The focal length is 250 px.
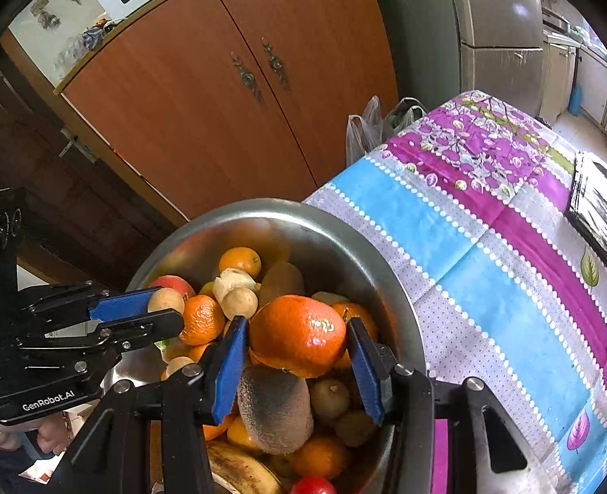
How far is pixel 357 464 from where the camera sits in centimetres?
10.5

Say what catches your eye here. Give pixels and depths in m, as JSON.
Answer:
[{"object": "steel bowl", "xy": [384, 270], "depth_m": 0.143}]

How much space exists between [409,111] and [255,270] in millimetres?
636

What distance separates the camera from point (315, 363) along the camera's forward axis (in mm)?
95

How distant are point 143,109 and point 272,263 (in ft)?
1.74

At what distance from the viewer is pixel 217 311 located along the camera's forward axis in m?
0.18

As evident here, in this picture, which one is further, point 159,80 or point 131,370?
point 159,80

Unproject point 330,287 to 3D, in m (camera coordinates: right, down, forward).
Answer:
(0.021, 0.030, 0.187)

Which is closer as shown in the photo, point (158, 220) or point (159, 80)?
point (159, 80)

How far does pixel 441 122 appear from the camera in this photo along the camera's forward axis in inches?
11.85

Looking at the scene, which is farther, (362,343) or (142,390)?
(362,343)

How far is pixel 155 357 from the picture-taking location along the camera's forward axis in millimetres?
216

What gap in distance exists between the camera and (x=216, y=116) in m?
0.54

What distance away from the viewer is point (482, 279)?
0.601 feet

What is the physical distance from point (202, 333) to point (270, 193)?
0.67 metres

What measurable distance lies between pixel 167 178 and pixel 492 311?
726 mm

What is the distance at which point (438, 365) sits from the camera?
162 millimetres

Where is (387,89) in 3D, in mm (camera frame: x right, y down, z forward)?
(272, -513, 658)
